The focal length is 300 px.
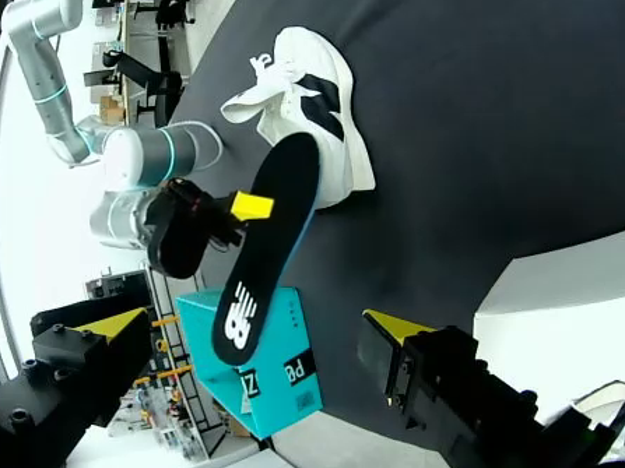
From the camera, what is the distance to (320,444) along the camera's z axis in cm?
204.5

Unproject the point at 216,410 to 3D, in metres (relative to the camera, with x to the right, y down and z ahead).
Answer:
(-1.078, 2.248, 3.091)

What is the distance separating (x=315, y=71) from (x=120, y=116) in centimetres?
309.1

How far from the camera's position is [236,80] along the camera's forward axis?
23.61 inches

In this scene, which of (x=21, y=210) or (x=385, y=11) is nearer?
(x=385, y=11)

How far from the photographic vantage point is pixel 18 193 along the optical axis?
6.464 ft

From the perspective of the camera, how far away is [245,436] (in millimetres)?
2911

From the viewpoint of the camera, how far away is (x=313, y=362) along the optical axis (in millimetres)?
569

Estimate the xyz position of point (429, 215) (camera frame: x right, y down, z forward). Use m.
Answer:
(0.143, -0.019, 0.338)

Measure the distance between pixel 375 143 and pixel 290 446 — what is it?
10.268 ft

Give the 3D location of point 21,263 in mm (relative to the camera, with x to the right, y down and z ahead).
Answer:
(-2979, 424, 1956)

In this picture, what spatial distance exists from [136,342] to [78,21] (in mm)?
661

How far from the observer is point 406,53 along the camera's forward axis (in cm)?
30.2

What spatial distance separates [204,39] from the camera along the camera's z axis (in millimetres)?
2320

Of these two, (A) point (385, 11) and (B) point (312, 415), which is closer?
(A) point (385, 11)

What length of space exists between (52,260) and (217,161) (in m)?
2.867

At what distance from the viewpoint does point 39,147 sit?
213.6 cm

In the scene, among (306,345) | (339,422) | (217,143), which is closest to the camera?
(306,345)

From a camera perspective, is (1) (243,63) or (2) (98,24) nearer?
(1) (243,63)

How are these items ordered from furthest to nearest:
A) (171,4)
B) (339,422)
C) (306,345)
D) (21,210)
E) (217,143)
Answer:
(171,4), (21,210), (339,422), (217,143), (306,345)

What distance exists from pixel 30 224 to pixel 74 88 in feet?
5.904

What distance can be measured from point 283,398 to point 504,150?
1.772 ft

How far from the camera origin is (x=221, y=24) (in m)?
0.607
